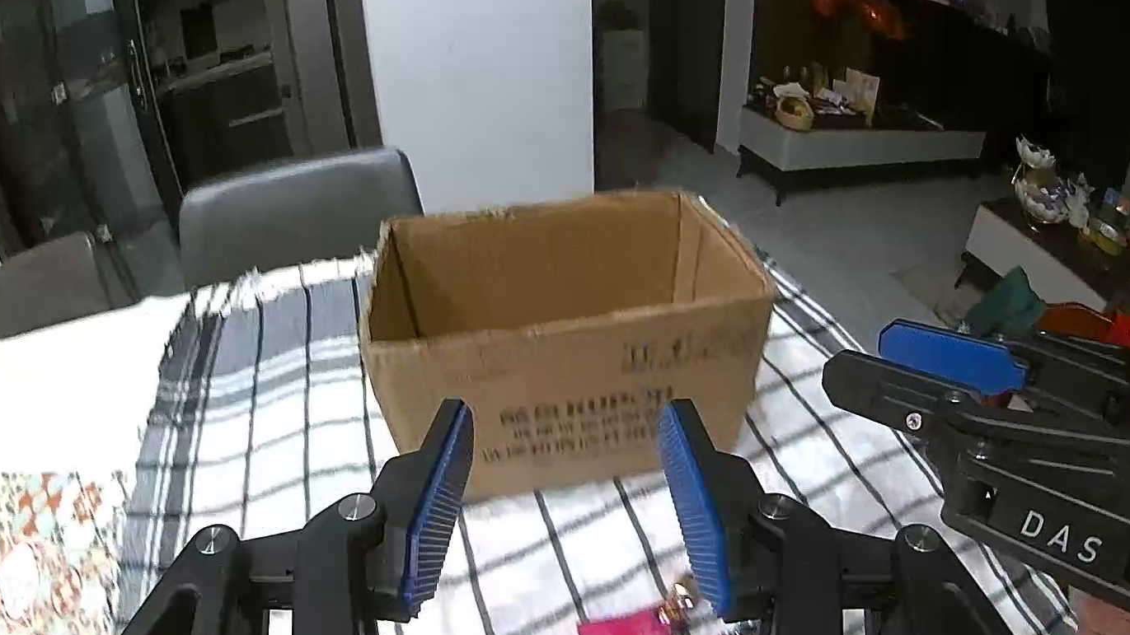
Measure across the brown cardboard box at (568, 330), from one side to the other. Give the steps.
Real size ≈ 19.9 cm
Edges: (553, 203), (586, 480)
Apparent size = √((586 − 553)² + (480 − 203)²) = 279 px
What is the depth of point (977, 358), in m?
0.13
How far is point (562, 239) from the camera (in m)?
0.38
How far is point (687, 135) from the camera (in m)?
3.06
